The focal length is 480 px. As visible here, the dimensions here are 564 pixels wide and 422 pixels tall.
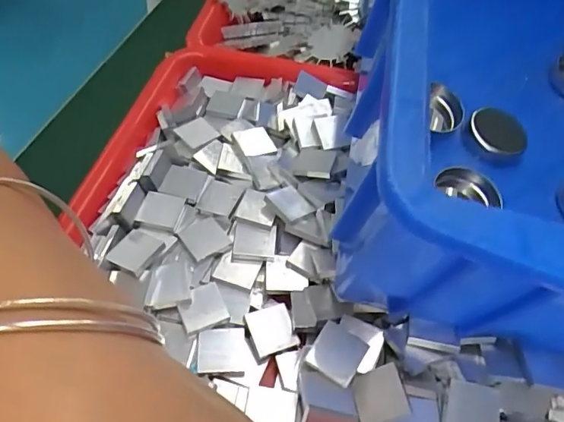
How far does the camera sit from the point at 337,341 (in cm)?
20.6

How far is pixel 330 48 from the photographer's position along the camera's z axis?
1.145ft

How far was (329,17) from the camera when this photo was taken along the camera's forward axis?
38.2cm

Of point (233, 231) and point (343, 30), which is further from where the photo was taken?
point (343, 30)

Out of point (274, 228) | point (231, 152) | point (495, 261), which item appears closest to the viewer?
point (495, 261)

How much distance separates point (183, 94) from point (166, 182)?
0.085 meters

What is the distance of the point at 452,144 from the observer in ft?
0.782

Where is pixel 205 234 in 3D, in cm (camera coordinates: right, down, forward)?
(-3.9, 1.2, 24.5)

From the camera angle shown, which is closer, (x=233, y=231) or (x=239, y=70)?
(x=233, y=231)

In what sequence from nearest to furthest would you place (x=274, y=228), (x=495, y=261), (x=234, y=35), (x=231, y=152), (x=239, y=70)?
(x=495, y=261), (x=274, y=228), (x=231, y=152), (x=239, y=70), (x=234, y=35)

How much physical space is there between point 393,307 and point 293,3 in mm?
335

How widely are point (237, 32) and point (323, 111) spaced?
0.429 feet

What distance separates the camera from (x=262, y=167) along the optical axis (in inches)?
10.82

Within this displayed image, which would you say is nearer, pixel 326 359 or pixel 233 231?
pixel 326 359

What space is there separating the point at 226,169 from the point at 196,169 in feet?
0.056

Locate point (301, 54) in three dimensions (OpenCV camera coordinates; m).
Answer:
(0.015, -0.122, 0.372)

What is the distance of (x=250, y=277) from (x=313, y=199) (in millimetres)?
54

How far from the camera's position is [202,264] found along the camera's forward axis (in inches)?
9.29

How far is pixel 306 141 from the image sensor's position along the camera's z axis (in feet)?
0.928

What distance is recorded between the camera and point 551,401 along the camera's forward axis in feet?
0.640

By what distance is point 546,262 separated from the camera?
0.134 metres

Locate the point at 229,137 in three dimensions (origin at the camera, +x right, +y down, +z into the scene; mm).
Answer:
(-31, -43, 283)

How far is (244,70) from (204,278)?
16.5 centimetres
